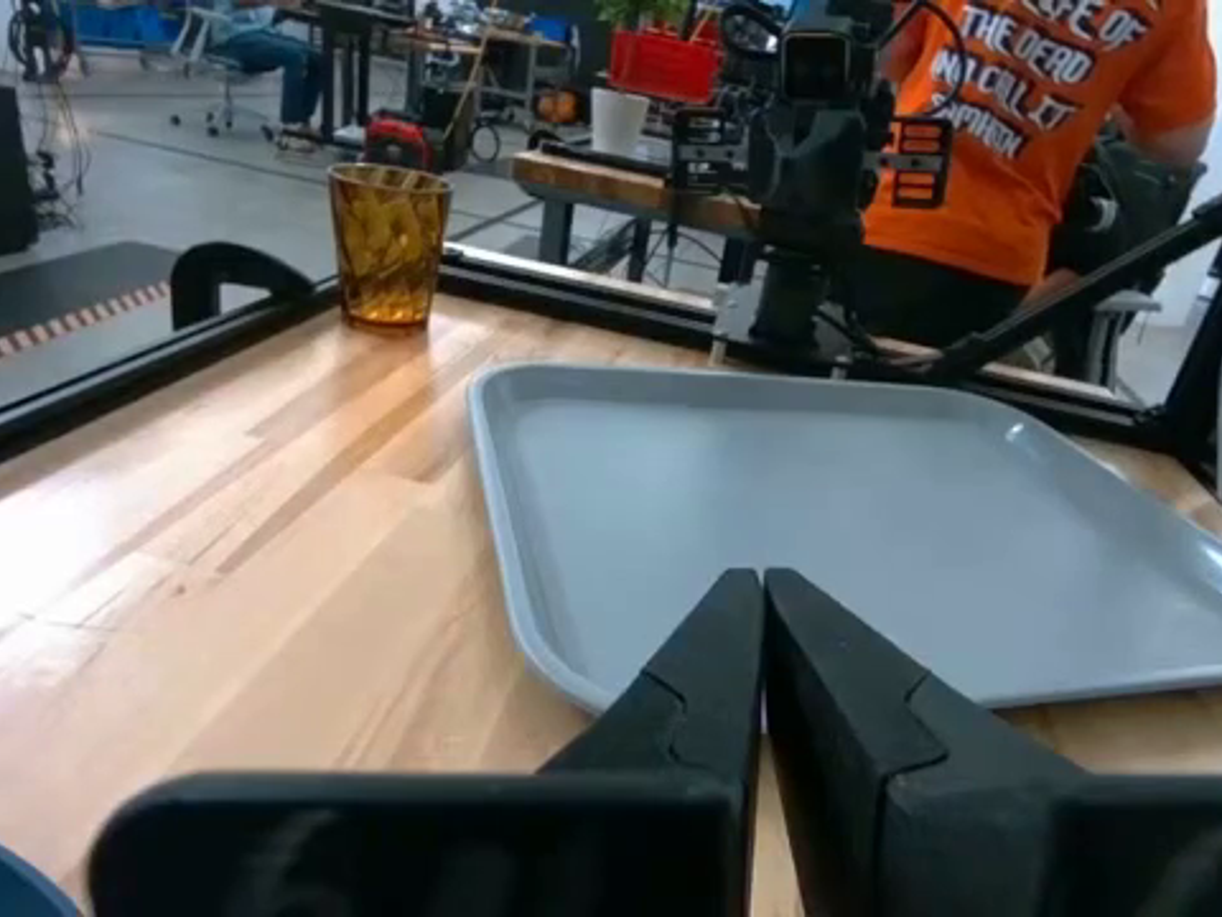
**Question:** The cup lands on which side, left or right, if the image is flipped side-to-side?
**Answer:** right

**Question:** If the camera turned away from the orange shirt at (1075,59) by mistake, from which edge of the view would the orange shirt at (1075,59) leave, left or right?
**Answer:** right

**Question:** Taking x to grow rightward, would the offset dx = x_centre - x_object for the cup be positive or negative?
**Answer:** positive

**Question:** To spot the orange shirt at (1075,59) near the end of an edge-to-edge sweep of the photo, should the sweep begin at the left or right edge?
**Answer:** left

